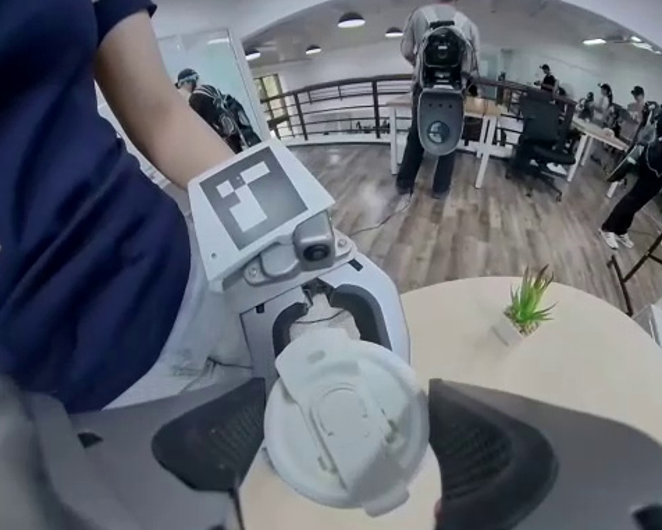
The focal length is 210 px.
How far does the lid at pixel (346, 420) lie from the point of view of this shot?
7.4 cm
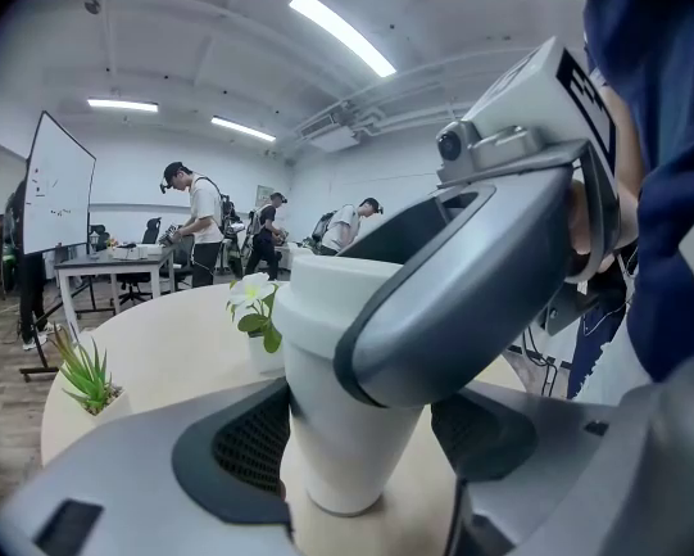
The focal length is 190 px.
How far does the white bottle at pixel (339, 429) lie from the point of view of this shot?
6.3 cm
